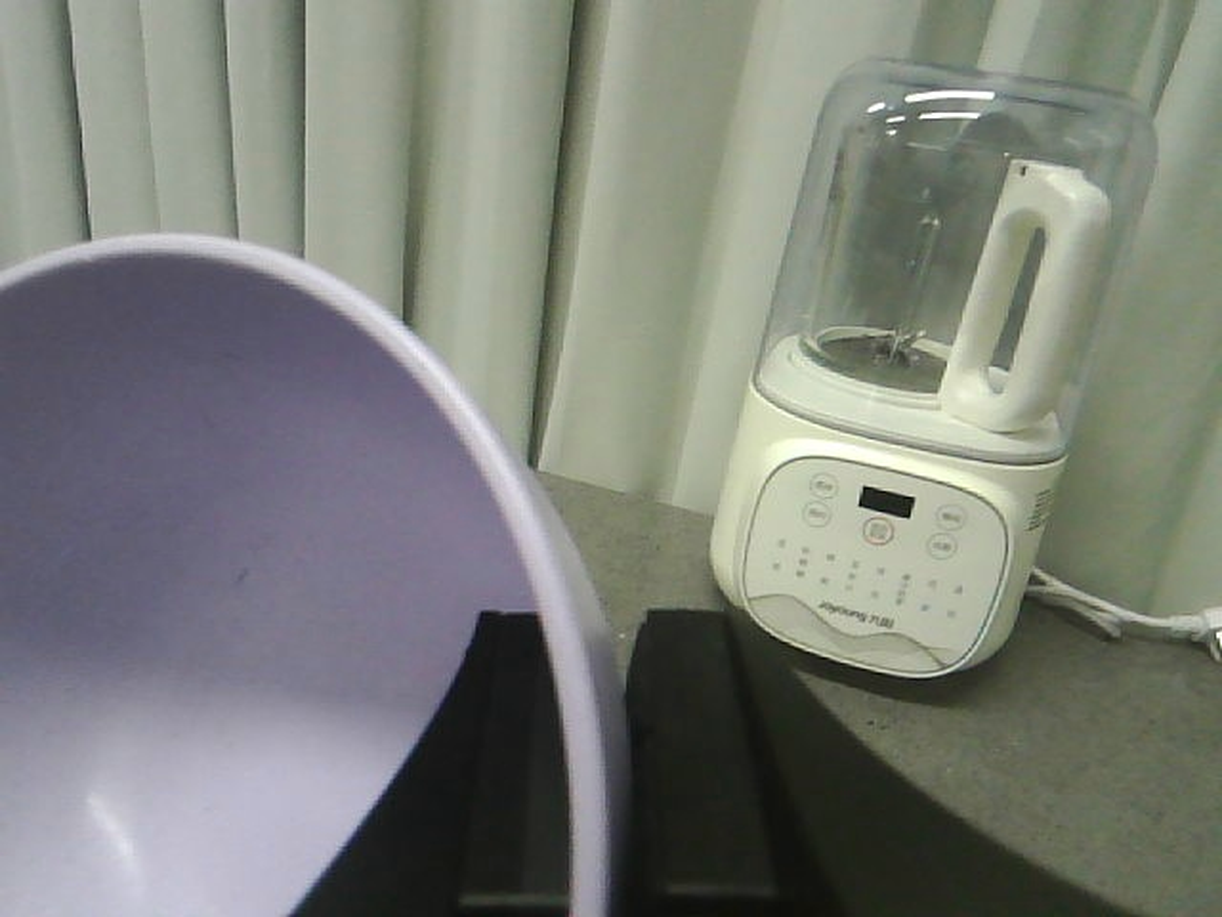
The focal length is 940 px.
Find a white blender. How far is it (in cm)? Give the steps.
Position in the image: (969, 205)
Endpoints: (769, 323), (1075, 404)
Apparent span = √((1075 − 769)² + (404 − 323)²) = 317 px
Real span ≈ 19.9 cm
Depth = focal length × real span ÷ apparent span = 940 × 19.9 ÷ 317 = 59.0 cm
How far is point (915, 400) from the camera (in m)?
0.594
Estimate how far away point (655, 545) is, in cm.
74.9
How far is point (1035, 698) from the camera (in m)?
0.627
